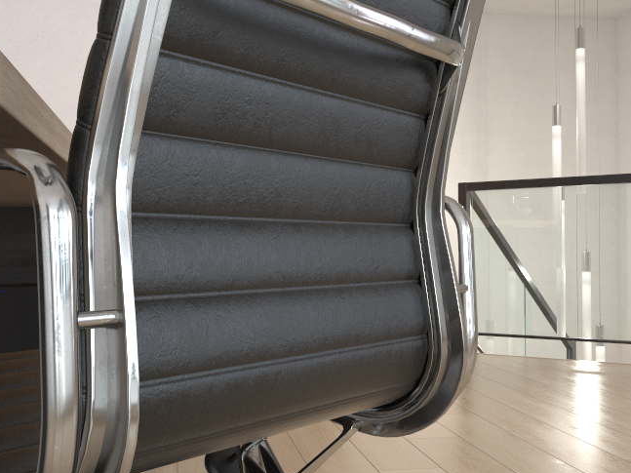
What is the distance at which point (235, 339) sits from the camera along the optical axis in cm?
67

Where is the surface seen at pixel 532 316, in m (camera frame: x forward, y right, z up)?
(4.90, 1.22, -0.45)

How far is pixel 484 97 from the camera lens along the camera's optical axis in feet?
25.1

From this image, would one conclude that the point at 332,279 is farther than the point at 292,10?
Yes

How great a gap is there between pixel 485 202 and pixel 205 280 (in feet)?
14.9

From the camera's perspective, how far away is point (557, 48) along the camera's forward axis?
781 cm

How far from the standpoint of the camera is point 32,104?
78 centimetres

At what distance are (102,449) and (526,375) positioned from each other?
12.5 feet

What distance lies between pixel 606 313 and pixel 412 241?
403cm

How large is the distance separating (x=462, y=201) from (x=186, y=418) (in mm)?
4608

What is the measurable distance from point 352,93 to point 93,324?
1.20ft

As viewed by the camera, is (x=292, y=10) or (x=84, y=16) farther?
(x=84, y=16)

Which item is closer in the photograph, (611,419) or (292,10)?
(292,10)

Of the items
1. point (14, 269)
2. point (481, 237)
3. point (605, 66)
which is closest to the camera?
point (14, 269)

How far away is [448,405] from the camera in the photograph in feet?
3.07

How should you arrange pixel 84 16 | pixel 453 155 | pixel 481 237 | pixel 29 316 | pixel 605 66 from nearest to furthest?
pixel 29 316 < pixel 84 16 < pixel 481 237 < pixel 453 155 < pixel 605 66

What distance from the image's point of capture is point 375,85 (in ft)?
2.69

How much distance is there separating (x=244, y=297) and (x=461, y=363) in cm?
32

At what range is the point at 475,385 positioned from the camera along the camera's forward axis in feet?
12.6

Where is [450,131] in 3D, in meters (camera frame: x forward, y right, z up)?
(0.92, 0.14, 0.11)

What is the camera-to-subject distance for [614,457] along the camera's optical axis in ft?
8.20

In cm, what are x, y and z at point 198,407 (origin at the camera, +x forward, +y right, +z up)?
(64, -9, -13)

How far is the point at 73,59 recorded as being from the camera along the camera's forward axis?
8.75ft
